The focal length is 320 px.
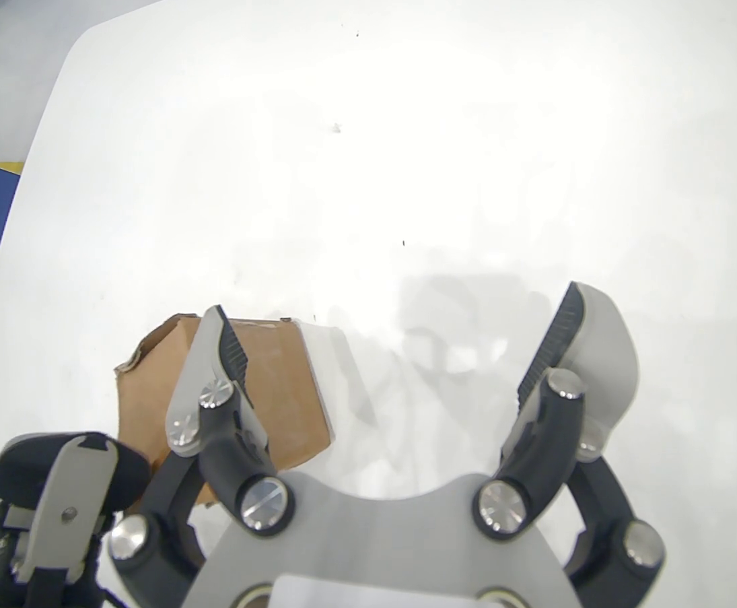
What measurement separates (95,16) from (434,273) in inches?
121.56

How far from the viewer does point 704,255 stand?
0.469ft

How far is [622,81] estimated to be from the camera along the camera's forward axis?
6.41 inches

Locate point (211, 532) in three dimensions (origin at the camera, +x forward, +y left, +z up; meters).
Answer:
(0.216, 0.103, -0.151)

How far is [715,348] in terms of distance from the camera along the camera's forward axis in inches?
5.44

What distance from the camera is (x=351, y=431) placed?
7.93 inches

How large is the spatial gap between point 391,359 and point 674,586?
168mm

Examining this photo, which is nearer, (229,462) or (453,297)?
(229,462)

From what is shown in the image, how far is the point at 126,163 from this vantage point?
326 millimetres

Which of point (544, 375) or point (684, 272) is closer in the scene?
point (544, 375)

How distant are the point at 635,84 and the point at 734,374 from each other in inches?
6.15

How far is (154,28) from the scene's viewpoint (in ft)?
1.130

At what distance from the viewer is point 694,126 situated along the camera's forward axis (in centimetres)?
14.8

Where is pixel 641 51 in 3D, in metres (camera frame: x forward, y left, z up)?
(0.160, -0.153, 0.141)

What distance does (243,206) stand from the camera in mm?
256

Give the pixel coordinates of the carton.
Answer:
(285, 383)

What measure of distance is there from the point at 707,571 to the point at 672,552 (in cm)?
1.7

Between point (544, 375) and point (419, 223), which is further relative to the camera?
point (419, 223)
